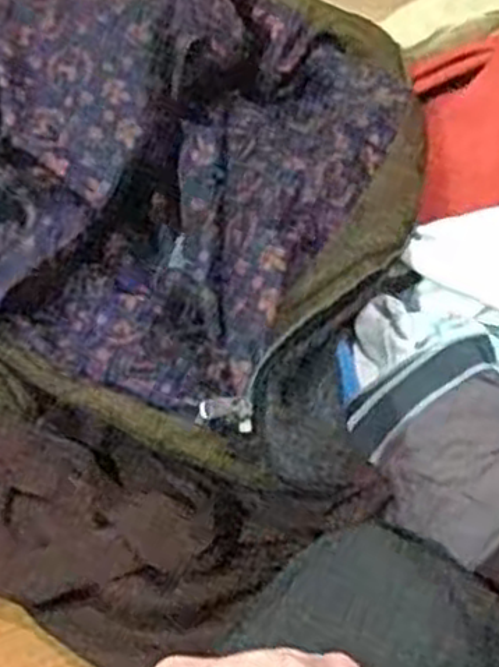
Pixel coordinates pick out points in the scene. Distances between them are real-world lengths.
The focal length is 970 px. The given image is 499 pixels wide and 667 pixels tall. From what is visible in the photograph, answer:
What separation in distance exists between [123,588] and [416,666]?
22.2 cm

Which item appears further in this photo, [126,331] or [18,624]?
[126,331]

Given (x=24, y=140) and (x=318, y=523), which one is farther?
(x=24, y=140)

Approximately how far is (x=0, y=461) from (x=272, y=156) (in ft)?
1.04

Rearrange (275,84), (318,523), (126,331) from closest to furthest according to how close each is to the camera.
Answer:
(318,523)
(126,331)
(275,84)

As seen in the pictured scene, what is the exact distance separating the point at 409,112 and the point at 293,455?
0.38 meters

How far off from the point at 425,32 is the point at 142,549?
60.5 cm

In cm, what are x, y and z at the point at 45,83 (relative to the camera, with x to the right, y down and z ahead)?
(-17.2, -21.2, 82.5)

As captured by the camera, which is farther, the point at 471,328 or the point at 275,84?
the point at 275,84

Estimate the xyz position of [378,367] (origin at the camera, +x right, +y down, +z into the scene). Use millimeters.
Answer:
(100, 26, 747)

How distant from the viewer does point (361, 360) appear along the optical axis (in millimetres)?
756

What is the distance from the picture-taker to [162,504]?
27.68 inches

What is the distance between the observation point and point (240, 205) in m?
0.74

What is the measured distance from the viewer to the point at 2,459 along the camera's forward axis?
771 mm

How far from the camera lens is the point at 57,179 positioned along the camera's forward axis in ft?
2.66

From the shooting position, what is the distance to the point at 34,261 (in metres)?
0.80

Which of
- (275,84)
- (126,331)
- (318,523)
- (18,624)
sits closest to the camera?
(318,523)

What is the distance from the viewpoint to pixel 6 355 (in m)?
0.80

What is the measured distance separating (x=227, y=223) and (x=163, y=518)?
0.742 ft

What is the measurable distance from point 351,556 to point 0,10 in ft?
1.83

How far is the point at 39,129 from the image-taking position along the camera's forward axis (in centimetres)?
81.6

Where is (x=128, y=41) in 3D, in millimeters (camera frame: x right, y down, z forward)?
(-103, -249, 829)

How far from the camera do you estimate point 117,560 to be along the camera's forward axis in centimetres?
70.5
